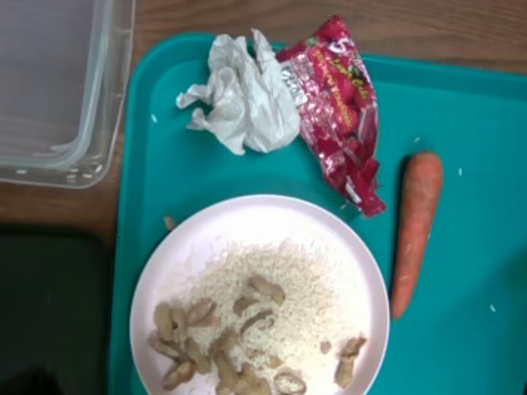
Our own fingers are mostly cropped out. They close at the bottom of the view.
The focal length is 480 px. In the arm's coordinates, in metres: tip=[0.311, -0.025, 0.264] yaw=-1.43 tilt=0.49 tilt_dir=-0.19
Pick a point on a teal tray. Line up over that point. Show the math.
Teal tray: at (502, 122)
Spot straight below the gripper: (230, 268)
Offset right in the picture ≈ 0.221 m
Offset up in the picture ≈ 0.119 m
Picture right, in the arm's axes = (cos(yaw), sin(yaw)) = (cos(-1.43), sin(-1.43)) = (0.140, -0.990)
Picture up, in the arm's axes = (-sin(yaw), cos(yaw)) = (0.990, 0.140)
Move = offset right * picture right + offset up * picture up = 0.221 * (0.140, -0.990) + 0.119 * (0.990, 0.140) = (0.149, -0.202) m
New position = tip + move = (0.311, -0.025) + (0.149, -0.202) = (0.460, -0.227) m
Length of the move = sqrt(0.149^2 + (-0.202)^2) = 0.251 m
Lined up already (within 0.02 m)? 0.251 >= 0.02, so no
